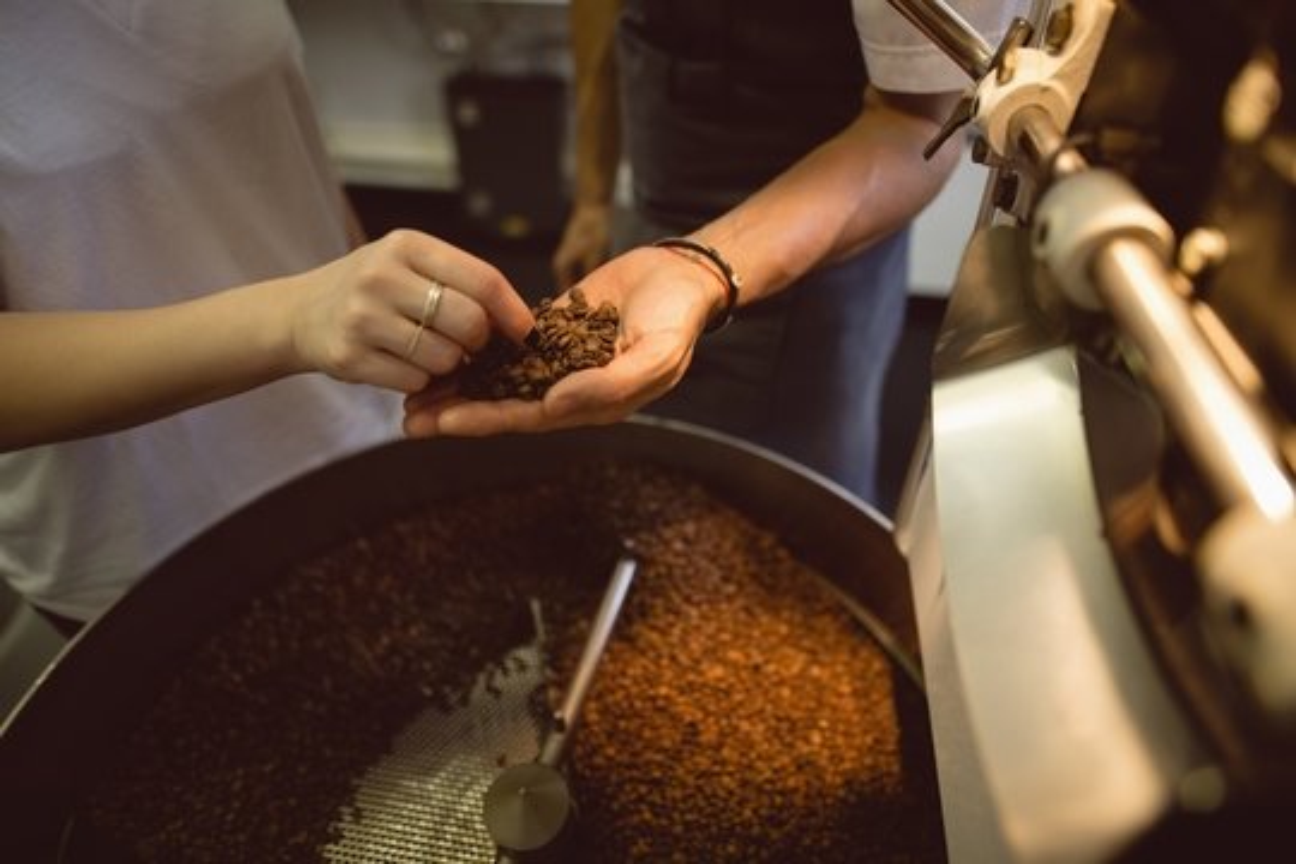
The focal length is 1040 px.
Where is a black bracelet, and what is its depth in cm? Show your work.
Location: (723, 274)
Endpoints: (685, 238), (733, 318)
Size in pixels = sqrt((733 - 685)^2 + (318 - 238)^2) = 93 px
Real size: about 5.6 cm
Depth = focal length * real size / size in pixels = 1040 * 5.6 / 93 = 62.6 cm
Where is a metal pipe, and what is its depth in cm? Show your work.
Location: (589, 661)
Endpoints: (548, 764), (632, 555)
Size in pixels = sqrt((632 - 548)^2 + (764 - 555)^2) = 225 px
Real size: about 14.1 cm
Depth = focal length * real size / size in pixels = 1040 * 14.1 / 225 = 65.2 cm
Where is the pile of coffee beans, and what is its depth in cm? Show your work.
Location: (546, 351)
Endpoints: (462, 392), (618, 315)
Size in pixels = sqrt((618 - 462)^2 + (392 - 315)^2) = 174 px
Real size: about 9.6 cm
Depth = focal length * real size / size in pixels = 1040 * 9.6 / 174 = 57.4 cm
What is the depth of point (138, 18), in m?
0.60
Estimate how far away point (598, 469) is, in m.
0.82
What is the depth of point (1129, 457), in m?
0.34
